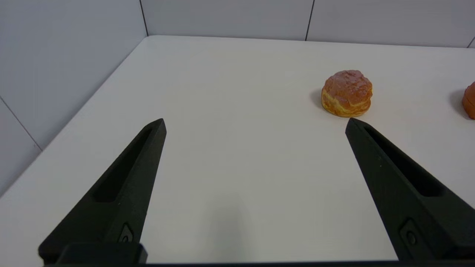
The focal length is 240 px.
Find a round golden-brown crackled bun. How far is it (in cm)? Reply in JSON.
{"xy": [347, 91], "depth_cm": 34.6}
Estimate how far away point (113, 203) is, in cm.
7.2
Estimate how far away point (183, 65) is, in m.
0.485
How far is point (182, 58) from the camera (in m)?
0.512
